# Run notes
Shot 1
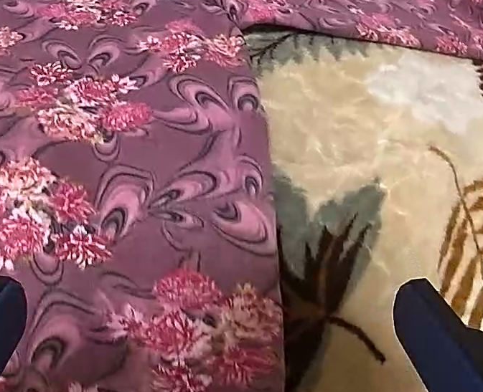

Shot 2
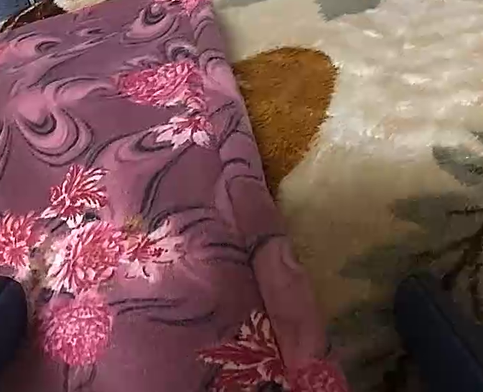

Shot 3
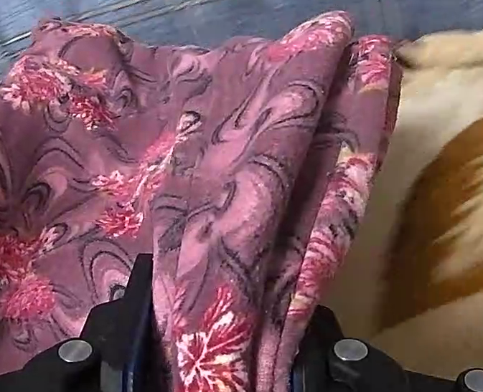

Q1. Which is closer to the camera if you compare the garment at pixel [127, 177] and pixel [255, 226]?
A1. Pixel [255, 226].

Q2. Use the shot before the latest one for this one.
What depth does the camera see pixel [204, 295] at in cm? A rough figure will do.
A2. 11 centimetres.

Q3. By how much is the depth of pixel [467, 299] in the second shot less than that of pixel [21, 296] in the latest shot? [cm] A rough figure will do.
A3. 5 centimetres.

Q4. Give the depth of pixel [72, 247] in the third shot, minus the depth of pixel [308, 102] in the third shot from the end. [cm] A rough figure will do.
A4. -11 centimetres.

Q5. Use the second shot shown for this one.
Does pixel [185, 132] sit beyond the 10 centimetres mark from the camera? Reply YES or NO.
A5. YES.

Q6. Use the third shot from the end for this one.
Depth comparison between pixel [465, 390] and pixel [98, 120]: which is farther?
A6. Pixel [98, 120].

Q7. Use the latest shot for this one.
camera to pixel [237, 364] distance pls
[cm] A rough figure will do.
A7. 8 centimetres.

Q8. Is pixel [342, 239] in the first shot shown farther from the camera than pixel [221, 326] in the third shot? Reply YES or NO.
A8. YES.

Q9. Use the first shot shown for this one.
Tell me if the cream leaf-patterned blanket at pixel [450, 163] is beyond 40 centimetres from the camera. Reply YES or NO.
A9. NO.

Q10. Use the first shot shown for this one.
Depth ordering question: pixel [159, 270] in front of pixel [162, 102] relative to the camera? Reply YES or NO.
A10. YES.

